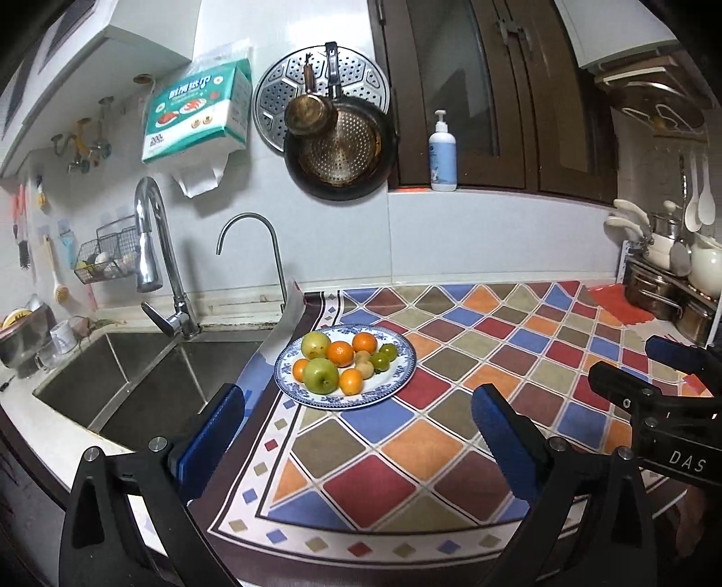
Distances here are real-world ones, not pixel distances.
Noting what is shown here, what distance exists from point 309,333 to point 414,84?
60.6 centimetres

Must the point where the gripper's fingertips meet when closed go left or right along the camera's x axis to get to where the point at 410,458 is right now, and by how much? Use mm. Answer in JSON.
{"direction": "right", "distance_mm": 57}

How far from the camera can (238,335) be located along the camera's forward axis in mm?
580

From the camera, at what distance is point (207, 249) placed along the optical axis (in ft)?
1.981

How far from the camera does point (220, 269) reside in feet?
2.054

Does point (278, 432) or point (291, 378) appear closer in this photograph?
point (278, 432)

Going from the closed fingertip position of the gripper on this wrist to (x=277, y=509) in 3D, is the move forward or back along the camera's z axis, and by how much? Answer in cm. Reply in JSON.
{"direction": "forward", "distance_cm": 7.7}

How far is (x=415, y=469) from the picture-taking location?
0.246 meters

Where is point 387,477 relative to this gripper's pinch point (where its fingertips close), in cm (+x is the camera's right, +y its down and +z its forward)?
(3.0, 13.7, 11.0)

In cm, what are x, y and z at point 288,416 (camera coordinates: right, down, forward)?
(-9.0, 14.1, 33.0)

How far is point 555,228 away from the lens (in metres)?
0.545

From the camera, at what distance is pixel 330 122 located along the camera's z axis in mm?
430

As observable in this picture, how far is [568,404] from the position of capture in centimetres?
28.0

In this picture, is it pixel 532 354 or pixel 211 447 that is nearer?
pixel 211 447

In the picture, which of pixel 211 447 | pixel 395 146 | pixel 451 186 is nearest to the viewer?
pixel 211 447

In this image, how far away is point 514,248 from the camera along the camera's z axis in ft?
1.885

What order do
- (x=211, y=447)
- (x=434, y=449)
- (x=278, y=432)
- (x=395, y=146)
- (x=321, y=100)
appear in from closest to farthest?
(x=211, y=447) → (x=434, y=449) → (x=278, y=432) → (x=321, y=100) → (x=395, y=146)

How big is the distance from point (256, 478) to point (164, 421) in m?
0.225

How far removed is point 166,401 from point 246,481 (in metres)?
0.265

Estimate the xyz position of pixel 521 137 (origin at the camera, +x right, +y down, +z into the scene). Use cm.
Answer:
(41.6, -43.1, 51.8)

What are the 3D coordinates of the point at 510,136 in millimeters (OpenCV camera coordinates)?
(383, -427, 521)

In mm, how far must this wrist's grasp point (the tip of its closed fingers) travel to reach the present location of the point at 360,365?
260

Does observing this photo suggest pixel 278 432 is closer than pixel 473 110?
Yes

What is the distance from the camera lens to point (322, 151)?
47.0cm

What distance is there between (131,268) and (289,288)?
469 millimetres

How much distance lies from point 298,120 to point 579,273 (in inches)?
30.65

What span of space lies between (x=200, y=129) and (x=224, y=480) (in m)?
0.561
